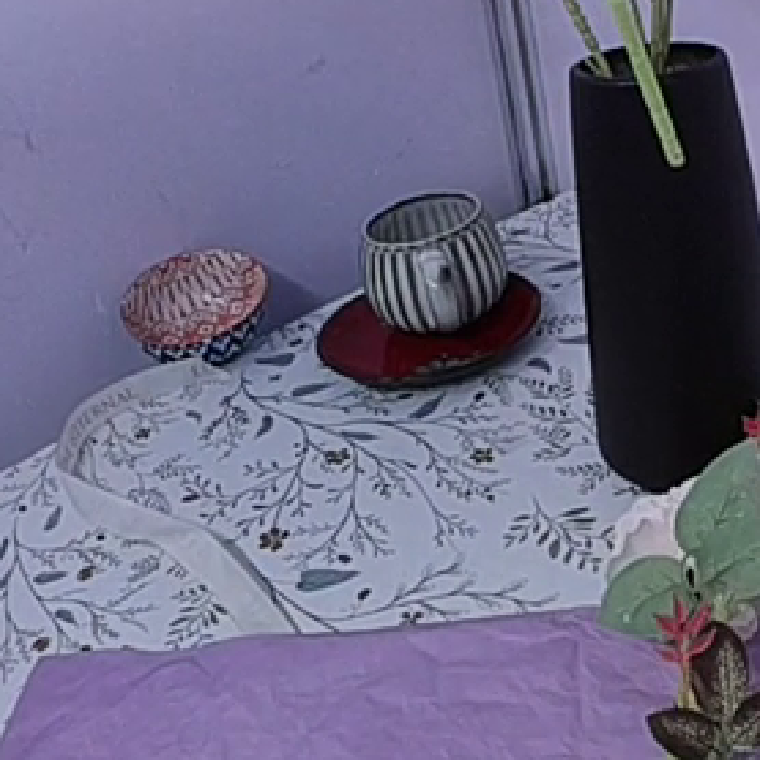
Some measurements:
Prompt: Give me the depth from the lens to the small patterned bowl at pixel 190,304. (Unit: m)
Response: 0.684 m, roughly.

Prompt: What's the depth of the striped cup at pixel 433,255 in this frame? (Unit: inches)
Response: Depth: 23.0 in.

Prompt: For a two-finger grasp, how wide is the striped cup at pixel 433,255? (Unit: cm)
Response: Probably around 9.3 cm.

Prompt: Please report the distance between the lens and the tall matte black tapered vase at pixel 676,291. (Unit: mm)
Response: The depth is 407 mm.

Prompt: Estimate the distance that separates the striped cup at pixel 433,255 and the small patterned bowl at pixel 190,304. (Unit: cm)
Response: Just about 22.0 cm.

